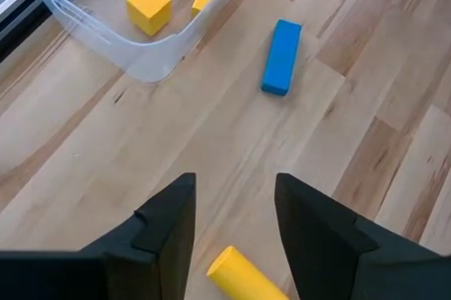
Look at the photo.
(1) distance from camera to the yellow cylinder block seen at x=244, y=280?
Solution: Around 238 millimetres.
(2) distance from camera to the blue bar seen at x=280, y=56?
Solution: Around 310 millimetres.
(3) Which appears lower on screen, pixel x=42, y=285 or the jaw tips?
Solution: Pixel x=42, y=285.
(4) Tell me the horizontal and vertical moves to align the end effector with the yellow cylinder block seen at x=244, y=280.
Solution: 14 millimetres to the right, then 128 millimetres down.
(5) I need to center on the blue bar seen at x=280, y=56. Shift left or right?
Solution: Right.
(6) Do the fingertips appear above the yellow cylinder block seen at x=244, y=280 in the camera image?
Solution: Yes.
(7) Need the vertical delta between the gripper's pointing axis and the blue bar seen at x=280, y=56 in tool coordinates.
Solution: 19 millimetres up.
